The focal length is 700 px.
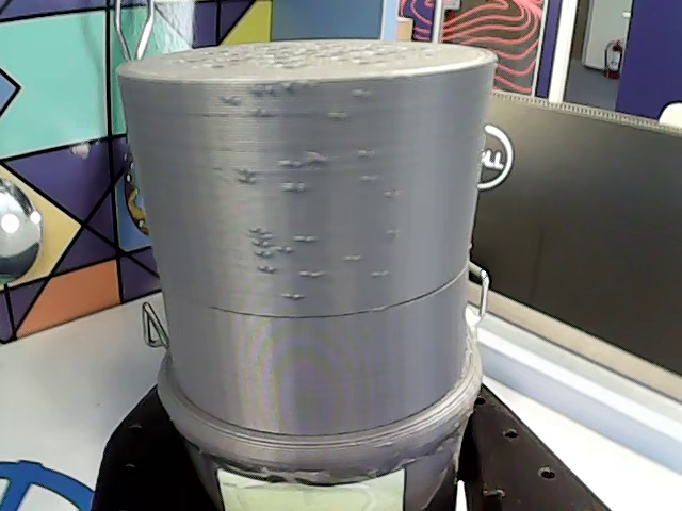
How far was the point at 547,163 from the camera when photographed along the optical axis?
531 mm

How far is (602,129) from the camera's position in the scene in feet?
1.651

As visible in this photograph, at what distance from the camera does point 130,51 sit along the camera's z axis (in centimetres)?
26.5

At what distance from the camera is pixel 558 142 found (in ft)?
1.713

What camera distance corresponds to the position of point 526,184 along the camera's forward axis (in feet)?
1.784

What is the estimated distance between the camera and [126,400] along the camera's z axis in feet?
0.792

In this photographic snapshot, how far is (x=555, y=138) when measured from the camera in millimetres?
523
